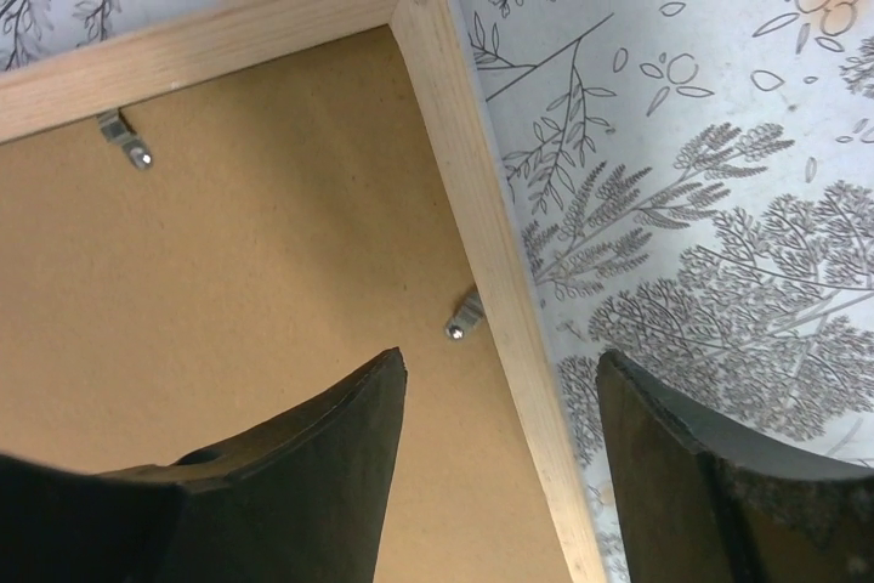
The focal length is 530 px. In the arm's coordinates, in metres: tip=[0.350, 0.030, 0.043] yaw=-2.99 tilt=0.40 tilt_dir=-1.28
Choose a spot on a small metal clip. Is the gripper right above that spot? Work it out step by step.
Small metal clip: at (117, 130)
Spot straight below the gripper: (504, 318)
Error right in the image ≈ -0.117 m
Error up in the image ≈ 0.058 m
Image right, in the arm's axes = (cos(yaw), sin(yaw)) = (cos(-2.99), sin(-2.99)) = (-0.989, -0.151)
Image up, in the arm's axes = (-sin(yaw), cos(yaw)) = (0.151, -0.989)
Move = error right × image right + error up × image up = -0.117 × (-0.989, -0.151) + 0.058 × (0.151, -0.989) = (0.124, -0.040) m
Target = tip + move = (0.350, 0.030) + (0.124, -0.040) = (0.474, -0.010) m
Distance to move = √(0.124² + (-0.040)²) = 0.130 m
Lined up (within 0.02 m)? 0.130 ≥ 0.02, so no
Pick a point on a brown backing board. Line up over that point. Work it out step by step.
Brown backing board: at (206, 279)
Spot straight below the gripper: (504, 318)
Error right in the image ≈ -0.105 m
Error up in the image ≈ 0.007 m
Image right, in the arm's axes = (cos(yaw), sin(yaw)) = (cos(-2.99), sin(-2.99)) = (-0.989, -0.151)
Image up, in the arm's axes = (-sin(yaw), cos(yaw)) = (0.151, -0.989)
Move = error right × image right + error up × image up = -0.105 × (-0.989, -0.151) + 0.007 × (0.151, -0.989) = (0.105, 0.009) m
Target = tip + move = (0.350, 0.030) + (0.105, 0.009) = (0.455, 0.039) m
Distance to move = √(0.105² + 0.009²) = 0.105 m
Lined up already (within 0.02 m)? 0.105 ≥ 0.02, so no
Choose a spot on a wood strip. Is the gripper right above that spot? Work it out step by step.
Wood strip: at (424, 24)
Spot straight below the gripper: (504, 318)
Error right in the image ≈ -0.020 m
Error up in the image ≈ 0.085 m
Image right, in the arm's axes = (cos(yaw), sin(yaw)) = (cos(-2.99), sin(-2.99)) = (-0.989, -0.151)
Image up, in the arm's axes = (-sin(yaw), cos(yaw)) = (0.151, -0.989)
Move = error right × image right + error up × image up = -0.020 × (-0.989, -0.151) + 0.085 × (0.151, -0.989) = (0.033, -0.081) m
Target = tip + move = (0.350, 0.030) + (0.033, -0.081) = (0.383, -0.051) m
Distance to move = √(0.033² + (-0.081)²) = 0.087 m
Lined up (within 0.02 m)? 0.087 ≥ 0.02, so no
